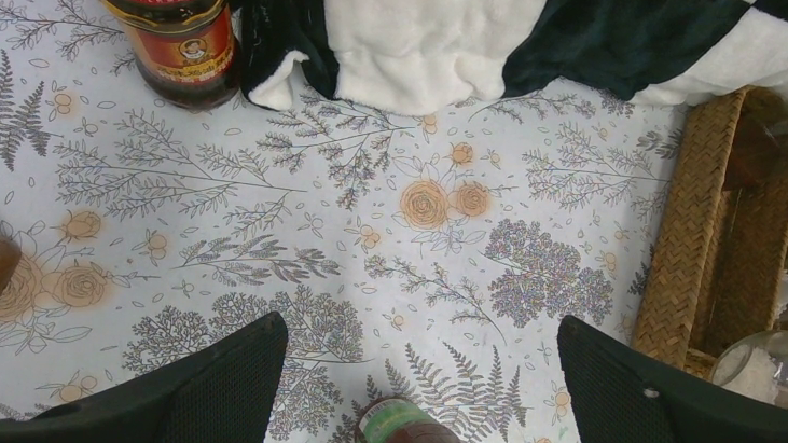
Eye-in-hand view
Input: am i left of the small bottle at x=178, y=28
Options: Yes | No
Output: No
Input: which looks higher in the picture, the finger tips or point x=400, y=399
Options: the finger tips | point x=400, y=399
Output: the finger tips
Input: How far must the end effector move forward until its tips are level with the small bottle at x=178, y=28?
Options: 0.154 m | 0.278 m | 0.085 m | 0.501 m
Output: 0.154 m
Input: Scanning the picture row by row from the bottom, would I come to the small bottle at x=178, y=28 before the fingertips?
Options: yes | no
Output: no
